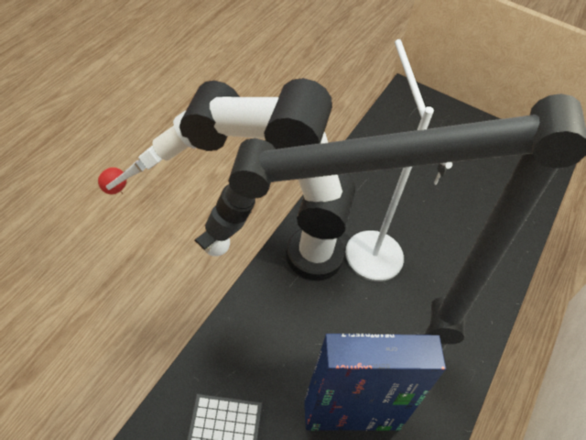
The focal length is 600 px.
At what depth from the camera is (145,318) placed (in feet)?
6.364

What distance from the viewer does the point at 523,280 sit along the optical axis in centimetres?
141.9

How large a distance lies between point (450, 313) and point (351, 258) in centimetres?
36.1

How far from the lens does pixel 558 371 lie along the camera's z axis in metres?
1.829

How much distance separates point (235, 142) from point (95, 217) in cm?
63.7

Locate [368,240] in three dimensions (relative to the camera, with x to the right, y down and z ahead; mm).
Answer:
(179, 49, 1425)

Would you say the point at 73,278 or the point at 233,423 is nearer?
the point at 233,423

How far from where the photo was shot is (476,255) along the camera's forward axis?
93.4cm

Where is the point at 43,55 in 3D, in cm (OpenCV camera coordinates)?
(-109.8, -72.4, 265.0)

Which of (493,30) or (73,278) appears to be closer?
(493,30)

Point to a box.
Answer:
(371, 380)

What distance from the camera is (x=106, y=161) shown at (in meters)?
2.320

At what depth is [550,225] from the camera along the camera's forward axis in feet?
5.018

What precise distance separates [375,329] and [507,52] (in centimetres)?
85.0

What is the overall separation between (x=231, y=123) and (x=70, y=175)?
1.313 m

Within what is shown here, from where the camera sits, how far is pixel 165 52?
274.6cm

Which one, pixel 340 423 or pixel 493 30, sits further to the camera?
pixel 493 30

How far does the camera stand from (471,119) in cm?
174.4
